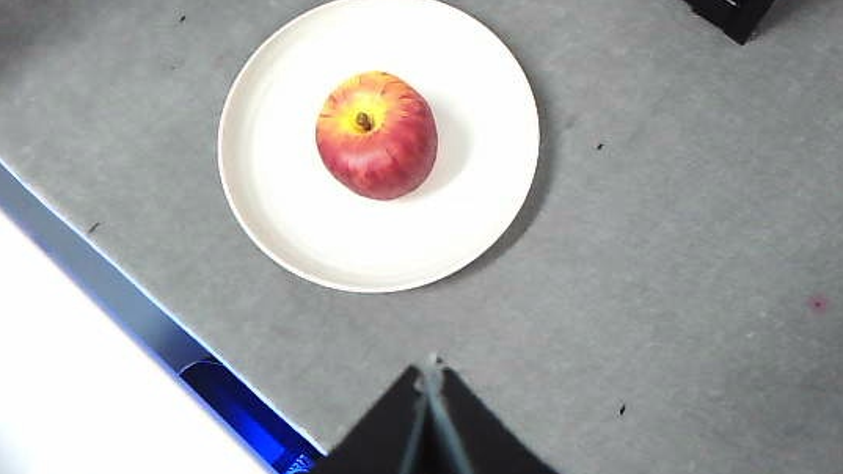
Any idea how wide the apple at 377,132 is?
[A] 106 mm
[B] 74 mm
[B] 74 mm
